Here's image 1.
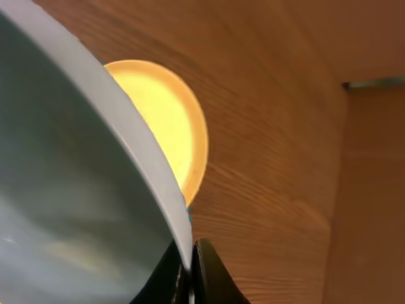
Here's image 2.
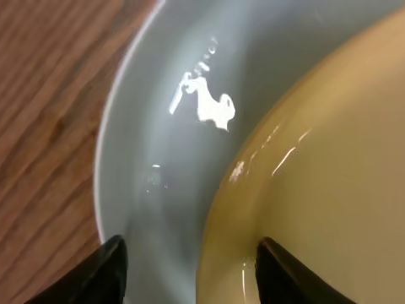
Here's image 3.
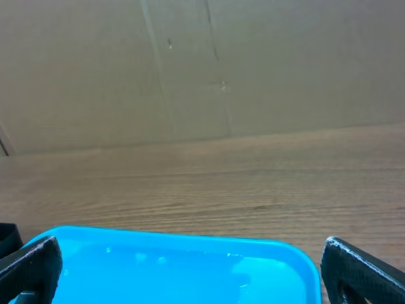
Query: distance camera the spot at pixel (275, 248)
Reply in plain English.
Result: The camera is separated from the spot at pixel (275, 248) by 12.4 in.
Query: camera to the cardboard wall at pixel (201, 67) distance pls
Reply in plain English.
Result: The distance between the lens and the cardboard wall at pixel (201, 67) is 23.9 in.
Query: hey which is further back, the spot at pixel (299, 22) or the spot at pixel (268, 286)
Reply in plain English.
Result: Between the spot at pixel (299, 22) and the spot at pixel (268, 286), the object deeper in the scene is the spot at pixel (299, 22).
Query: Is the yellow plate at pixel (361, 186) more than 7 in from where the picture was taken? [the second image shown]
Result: No.
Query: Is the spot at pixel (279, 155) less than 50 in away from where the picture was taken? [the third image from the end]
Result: Yes.
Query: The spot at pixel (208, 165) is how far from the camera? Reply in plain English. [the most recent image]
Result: By my estimate, the spot at pixel (208, 165) is 21.9 in from the camera.
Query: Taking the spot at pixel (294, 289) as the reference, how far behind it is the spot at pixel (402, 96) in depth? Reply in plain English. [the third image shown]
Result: Along the viewing axis, the spot at pixel (402, 96) lies beyond the spot at pixel (294, 289) by 9.9 in.
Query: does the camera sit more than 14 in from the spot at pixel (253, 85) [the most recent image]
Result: Yes.
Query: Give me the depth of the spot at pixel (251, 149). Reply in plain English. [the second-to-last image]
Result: The depth of the spot at pixel (251, 149) is 3.8 in.
